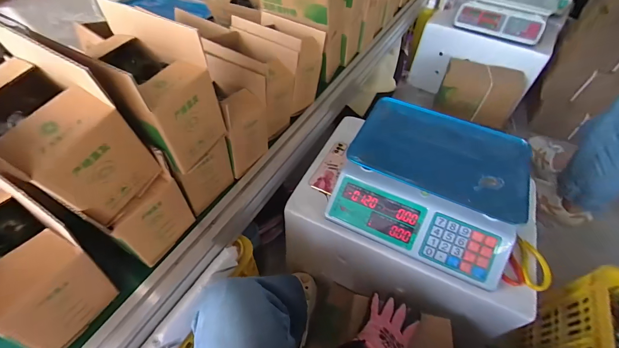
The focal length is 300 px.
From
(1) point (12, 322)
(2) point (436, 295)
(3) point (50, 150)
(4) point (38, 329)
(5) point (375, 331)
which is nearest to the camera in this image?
(3) point (50, 150)

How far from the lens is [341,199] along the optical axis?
0.597 metres

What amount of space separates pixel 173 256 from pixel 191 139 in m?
0.200

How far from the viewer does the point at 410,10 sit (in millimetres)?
1210

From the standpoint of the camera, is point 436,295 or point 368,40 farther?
point 368,40

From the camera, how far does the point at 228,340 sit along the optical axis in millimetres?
348

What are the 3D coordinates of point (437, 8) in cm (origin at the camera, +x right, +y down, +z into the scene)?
(56.8, -73.5, 131.7)

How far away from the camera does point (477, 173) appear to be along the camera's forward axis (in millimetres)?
602

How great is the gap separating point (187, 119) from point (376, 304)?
0.454 meters

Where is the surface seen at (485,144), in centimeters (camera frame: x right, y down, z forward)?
(35.4, -6.0, 59.8)

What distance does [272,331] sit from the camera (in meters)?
0.374

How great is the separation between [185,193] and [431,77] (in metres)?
1.217

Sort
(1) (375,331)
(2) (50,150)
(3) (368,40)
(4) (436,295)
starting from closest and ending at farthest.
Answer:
(2) (50,150)
(1) (375,331)
(4) (436,295)
(3) (368,40)

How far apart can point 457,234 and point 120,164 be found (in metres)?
0.543

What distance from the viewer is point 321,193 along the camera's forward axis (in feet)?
2.148

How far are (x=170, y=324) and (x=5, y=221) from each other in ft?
0.856

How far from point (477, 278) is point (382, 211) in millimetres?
198

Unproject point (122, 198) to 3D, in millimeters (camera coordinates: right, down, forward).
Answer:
(-241, 32, 384)

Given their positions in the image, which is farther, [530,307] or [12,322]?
[530,307]

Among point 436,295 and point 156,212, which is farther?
point 436,295

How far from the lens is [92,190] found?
0.342 metres

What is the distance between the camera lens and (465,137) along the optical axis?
0.615m

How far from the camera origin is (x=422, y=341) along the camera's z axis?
536 millimetres
